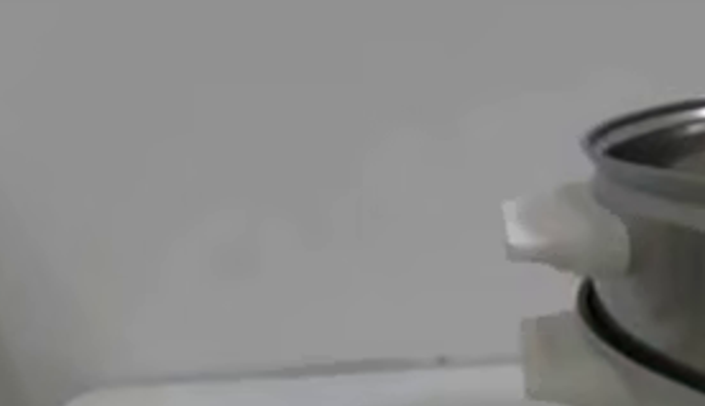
1. Where along the depth axis is point column 14, row 6, counting from the camera (cm)? Use a full sentence.
Point column 14, row 6 sits 68.0 centimeters from the camera.
2. Work out how far point column 455, row 60 is from the camera's viewpoint. In cm, please. Use a full sentence.
The distance from the camera to point column 455, row 60 is 66.7 centimeters.
3. Please report the distance between the lens and point column 254, row 167. In cm, please. Use a full sentence.
Measured from the camera, point column 254, row 167 is 69.0 centimeters away.
4. Find the depth of point column 118, row 29. In cm, please. Use a full sentence.
The range from the camera to point column 118, row 29 is 67.8 centimeters.
5. what depth is point column 75, row 379 at
In cm, please. Use a full sentence.
Relative to the camera, point column 75, row 379 sits at a depth of 73.2 centimeters.
